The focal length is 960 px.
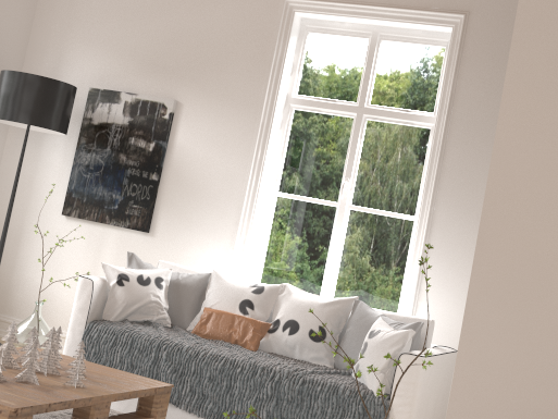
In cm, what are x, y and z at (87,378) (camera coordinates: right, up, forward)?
(-82, -72, 418)

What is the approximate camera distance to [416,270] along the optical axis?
19.0 feet

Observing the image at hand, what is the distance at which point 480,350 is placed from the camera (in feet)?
7.60

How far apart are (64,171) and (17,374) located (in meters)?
3.05

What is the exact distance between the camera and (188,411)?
16.1ft

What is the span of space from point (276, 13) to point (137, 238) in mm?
1762

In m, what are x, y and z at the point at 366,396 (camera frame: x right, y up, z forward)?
(0.41, -0.88, 4.64)

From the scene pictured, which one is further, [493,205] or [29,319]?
[29,319]

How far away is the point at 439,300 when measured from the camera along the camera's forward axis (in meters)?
5.71

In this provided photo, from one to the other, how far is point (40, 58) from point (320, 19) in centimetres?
209

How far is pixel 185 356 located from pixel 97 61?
2.63m

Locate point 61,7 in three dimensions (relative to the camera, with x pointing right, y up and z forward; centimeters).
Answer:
(-158, 147, 690)

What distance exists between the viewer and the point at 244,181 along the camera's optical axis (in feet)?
20.5

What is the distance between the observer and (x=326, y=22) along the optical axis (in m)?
6.34

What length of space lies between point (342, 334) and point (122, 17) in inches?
112

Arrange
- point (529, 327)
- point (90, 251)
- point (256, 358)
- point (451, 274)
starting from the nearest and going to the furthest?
1. point (529, 327)
2. point (256, 358)
3. point (451, 274)
4. point (90, 251)

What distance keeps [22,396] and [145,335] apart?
5.17ft

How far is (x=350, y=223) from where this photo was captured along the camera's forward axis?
20.3 ft

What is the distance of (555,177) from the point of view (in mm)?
2292

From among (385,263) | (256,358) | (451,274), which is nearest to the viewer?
(256,358)

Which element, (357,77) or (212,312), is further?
(357,77)

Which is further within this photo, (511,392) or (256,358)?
(256,358)

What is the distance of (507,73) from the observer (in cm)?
235
